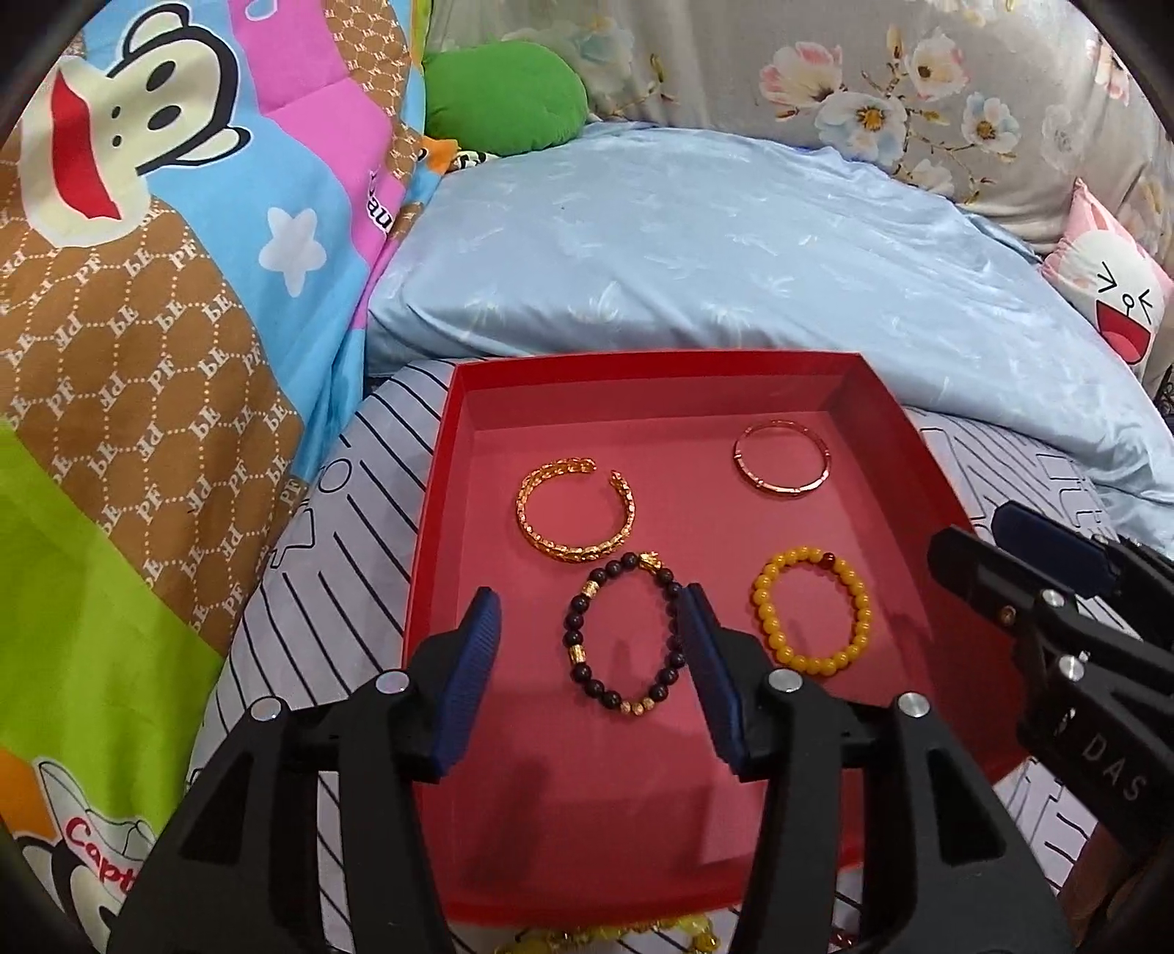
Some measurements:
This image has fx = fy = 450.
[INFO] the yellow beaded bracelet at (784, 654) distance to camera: 16.7 centimetres.
